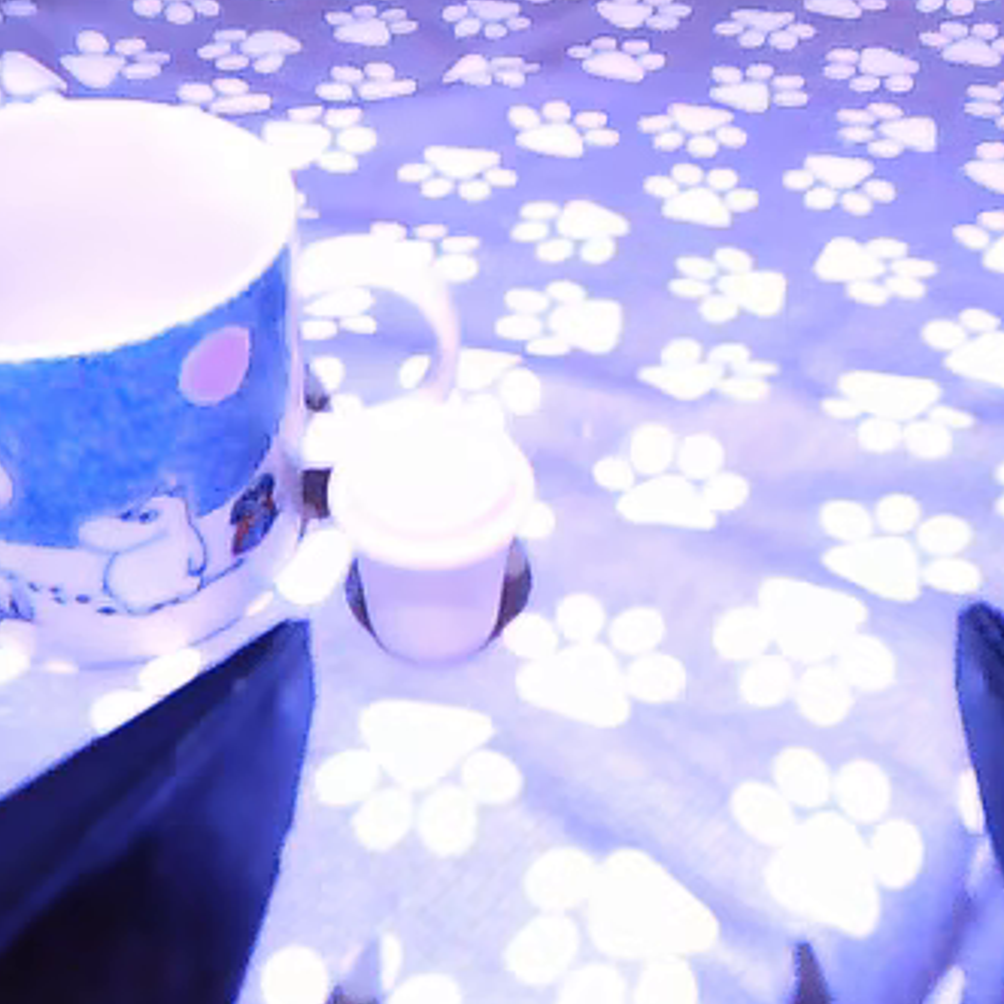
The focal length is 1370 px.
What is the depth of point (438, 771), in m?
0.244
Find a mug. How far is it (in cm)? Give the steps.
Pixel: (56, 292)
Edge pixels: (29, 108), (272, 587)
Size in the image = sqrt((272 - 29)^2 + (587 - 108)^2) = 537 px
True size ≈ 10.6 cm
Distance = focal length * true size / size in the image = 1370 * 10.6 / 537 = 27.0 cm
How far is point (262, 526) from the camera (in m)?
0.264
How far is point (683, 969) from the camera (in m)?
0.219
